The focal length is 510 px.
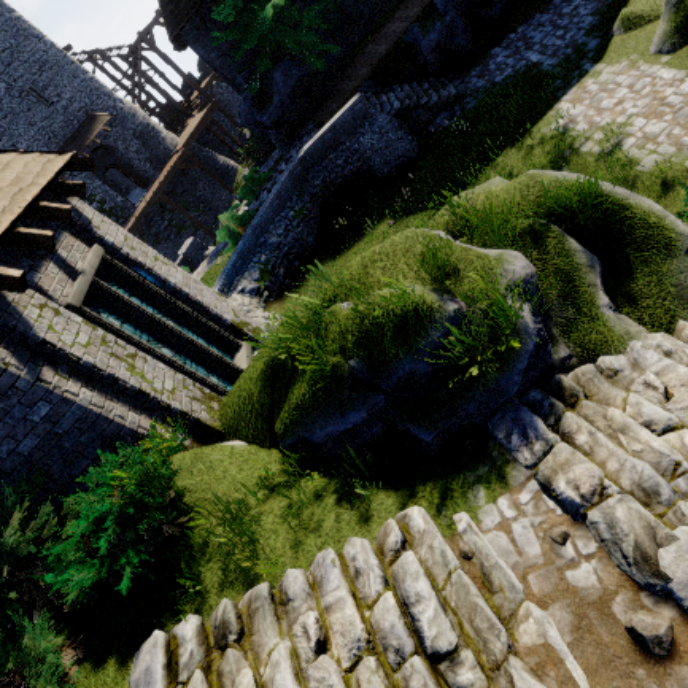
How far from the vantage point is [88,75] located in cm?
3345

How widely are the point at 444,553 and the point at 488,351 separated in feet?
7.48

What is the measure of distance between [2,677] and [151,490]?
2.35 m

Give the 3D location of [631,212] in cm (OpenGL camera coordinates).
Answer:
(416, 192, -720)

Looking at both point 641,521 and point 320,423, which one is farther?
point 320,423

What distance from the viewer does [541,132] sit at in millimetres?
12829

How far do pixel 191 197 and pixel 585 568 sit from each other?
37461mm

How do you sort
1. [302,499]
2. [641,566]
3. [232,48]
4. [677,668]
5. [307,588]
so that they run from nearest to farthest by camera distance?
[677,668]
[641,566]
[307,588]
[302,499]
[232,48]

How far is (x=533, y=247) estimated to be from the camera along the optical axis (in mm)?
7366

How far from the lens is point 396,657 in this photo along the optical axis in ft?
15.4

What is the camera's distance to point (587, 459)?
5125 millimetres

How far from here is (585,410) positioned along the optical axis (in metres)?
5.79

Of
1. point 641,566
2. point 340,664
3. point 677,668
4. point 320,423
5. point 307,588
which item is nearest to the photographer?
point 677,668

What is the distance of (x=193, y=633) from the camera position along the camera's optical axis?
5249 mm

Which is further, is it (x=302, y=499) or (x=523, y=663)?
(x=302, y=499)

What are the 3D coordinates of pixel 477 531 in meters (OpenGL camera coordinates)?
(1.39, -1.93, -5.41)

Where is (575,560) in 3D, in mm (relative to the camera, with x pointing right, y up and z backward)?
(2125, -1960, -4771)

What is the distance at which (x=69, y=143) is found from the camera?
106 feet

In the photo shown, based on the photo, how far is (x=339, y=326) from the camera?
7.00 metres

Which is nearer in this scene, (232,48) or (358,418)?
(358,418)

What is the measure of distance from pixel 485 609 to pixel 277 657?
6.42ft

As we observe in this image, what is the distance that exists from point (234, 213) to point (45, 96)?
75.5ft

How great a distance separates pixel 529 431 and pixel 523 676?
2.31m
